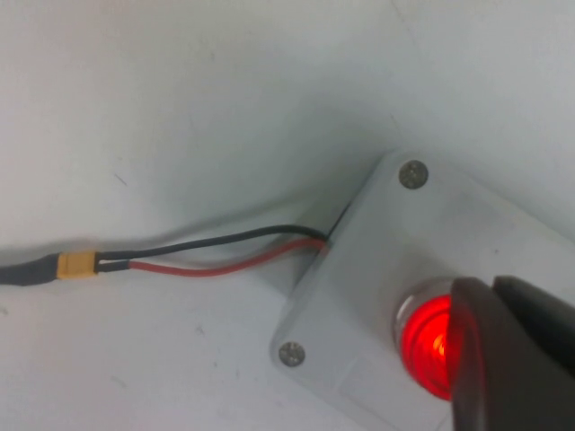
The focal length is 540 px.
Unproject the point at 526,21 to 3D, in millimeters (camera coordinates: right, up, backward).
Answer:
(84, 68, -186)

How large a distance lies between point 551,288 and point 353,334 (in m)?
0.050

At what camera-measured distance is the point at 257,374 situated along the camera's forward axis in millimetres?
213

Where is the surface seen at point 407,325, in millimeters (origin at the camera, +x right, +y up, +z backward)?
(31, -25, -131)

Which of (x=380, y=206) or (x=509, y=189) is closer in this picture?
(x=380, y=206)

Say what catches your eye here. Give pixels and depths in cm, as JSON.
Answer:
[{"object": "yellow connector", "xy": [76, 266], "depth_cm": 21.6}, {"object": "glowing button switch", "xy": [431, 345], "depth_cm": 12.9}]

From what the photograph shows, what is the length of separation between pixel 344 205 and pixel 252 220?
0.036m

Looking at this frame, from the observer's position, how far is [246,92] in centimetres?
20.1

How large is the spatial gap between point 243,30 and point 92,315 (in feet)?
0.413

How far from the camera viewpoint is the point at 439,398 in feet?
0.423

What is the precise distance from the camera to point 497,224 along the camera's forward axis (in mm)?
136

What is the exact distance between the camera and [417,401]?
5.69 inches

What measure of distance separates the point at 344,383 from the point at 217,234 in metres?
0.084

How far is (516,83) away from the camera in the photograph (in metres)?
0.188

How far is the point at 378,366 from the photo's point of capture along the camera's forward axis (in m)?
0.145

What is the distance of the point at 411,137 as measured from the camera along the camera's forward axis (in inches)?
7.67

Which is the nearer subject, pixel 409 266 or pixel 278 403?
pixel 409 266
